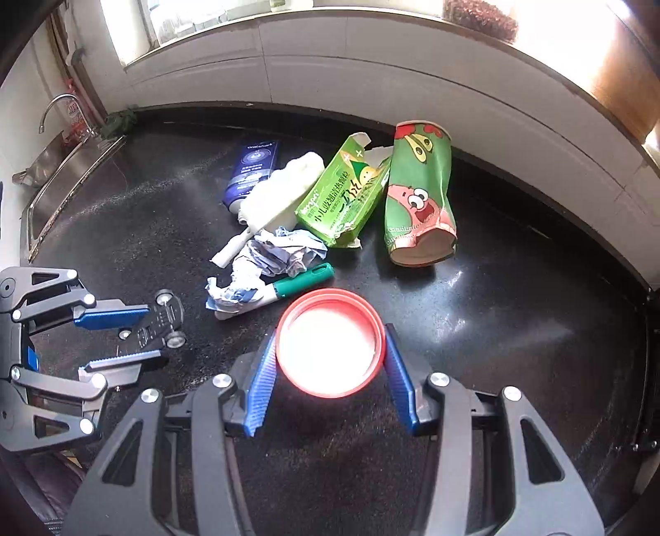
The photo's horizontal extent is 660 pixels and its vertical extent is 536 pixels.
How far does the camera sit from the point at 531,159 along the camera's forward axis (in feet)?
0.577

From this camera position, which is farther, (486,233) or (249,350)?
(486,233)

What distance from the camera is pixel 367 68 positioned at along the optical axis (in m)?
0.192

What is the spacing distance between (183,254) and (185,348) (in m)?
0.094

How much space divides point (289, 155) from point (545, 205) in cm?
30.0

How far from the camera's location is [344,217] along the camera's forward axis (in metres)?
0.194

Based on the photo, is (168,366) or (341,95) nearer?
(168,366)

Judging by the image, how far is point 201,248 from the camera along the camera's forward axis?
8.77 inches

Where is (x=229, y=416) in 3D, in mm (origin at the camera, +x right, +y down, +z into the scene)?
(-31, 45, 64)

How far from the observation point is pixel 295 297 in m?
0.196

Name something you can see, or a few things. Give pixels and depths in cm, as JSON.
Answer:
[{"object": "green marker", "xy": [297, 285], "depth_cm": 18.8}, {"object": "crumpled blue-white paper", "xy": [272, 260], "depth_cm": 18.8}, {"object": "red lid", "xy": [330, 342], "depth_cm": 11.4}, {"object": "car", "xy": [159, 326], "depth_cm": 12.5}]

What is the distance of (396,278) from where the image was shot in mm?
202

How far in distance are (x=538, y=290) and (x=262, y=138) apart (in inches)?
14.87

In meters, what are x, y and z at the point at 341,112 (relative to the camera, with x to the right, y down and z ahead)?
(0.012, -0.185, 0.254)

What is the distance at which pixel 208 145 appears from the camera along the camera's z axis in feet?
1.022

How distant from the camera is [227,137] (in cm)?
31.5

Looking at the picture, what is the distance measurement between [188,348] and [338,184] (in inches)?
7.19

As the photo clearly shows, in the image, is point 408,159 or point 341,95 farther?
point 341,95
